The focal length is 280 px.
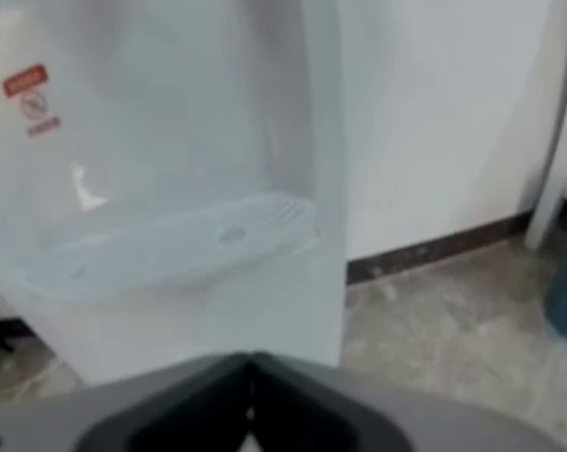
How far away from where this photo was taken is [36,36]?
111mm

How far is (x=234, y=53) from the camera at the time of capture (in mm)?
156

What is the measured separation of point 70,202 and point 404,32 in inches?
20.35

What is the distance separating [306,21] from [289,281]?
244 mm

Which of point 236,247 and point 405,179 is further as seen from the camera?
point 405,179

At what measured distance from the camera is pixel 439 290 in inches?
26.79

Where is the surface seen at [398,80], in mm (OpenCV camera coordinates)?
(202, -247, 441)

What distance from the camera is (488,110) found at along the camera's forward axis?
51.3cm

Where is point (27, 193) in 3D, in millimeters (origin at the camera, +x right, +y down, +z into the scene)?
(-187, -23, 157)

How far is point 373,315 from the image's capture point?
64.8 centimetres

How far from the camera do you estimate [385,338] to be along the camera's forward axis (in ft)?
1.96

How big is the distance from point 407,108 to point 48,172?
0.53 m

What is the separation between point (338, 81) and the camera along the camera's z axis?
0.15m

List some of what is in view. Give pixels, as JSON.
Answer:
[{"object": "white water dispenser", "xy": [112, 61]}]

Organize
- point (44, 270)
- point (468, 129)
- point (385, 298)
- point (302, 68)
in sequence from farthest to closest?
point (385, 298) > point (468, 129) > point (44, 270) > point (302, 68)

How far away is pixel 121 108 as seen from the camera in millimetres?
153

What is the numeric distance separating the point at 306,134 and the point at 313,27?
0.06 metres

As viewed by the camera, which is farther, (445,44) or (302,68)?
(445,44)
